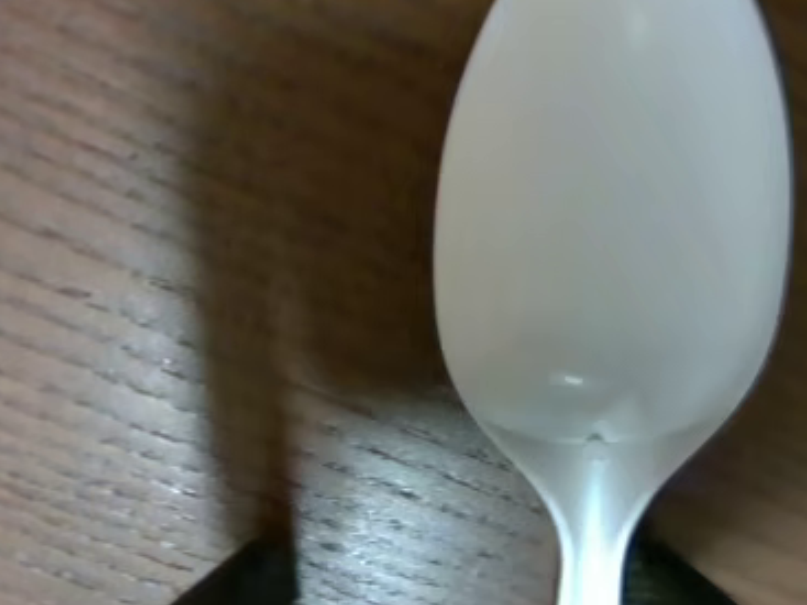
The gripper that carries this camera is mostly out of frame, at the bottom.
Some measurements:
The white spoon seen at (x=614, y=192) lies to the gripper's right.
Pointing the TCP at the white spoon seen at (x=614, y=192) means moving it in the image up.
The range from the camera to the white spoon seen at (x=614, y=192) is 70 mm.
